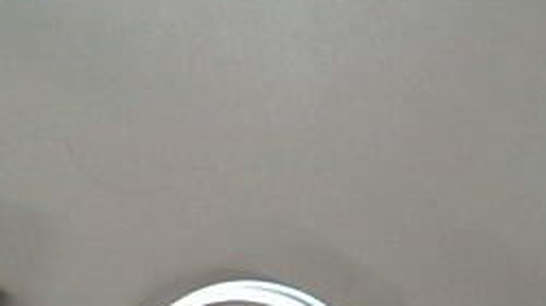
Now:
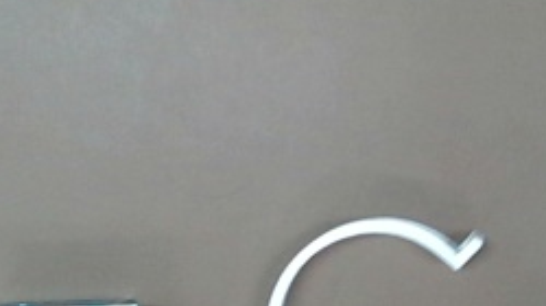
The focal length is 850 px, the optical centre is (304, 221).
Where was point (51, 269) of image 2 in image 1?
out of view
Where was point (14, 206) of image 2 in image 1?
out of view
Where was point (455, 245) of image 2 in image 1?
out of view
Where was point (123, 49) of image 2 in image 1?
out of view
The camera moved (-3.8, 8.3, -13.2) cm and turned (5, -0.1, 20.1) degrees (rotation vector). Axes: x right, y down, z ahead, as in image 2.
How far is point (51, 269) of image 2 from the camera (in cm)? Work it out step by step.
In image 1: out of view, so can't triangulate
Estimated depth ≈ 65.8 cm
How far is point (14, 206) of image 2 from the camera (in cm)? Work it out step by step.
In image 1: out of view, so can't triangulate
Estimated depth ≈ 65.8 cm
